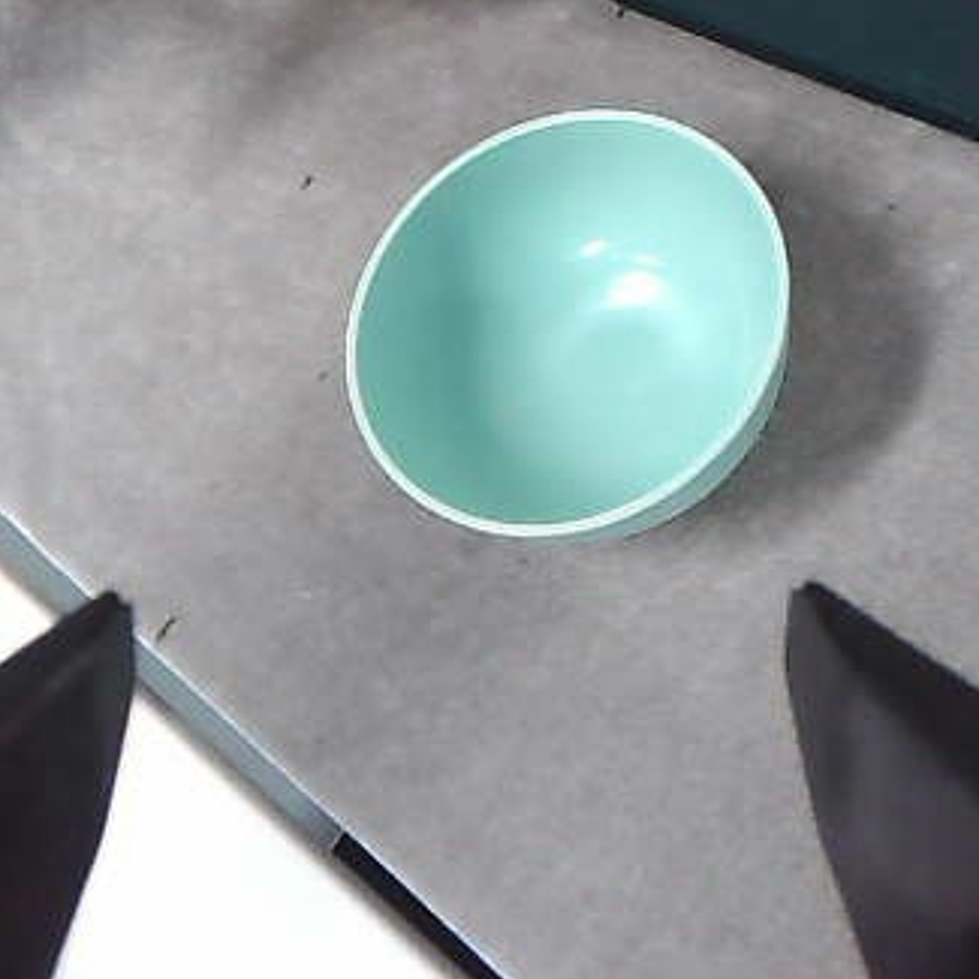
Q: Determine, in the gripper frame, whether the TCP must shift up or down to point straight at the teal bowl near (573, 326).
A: down
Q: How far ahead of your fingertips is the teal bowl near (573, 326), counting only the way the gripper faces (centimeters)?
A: 26.3
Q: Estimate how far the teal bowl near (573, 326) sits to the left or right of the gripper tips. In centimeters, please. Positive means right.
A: +3.5
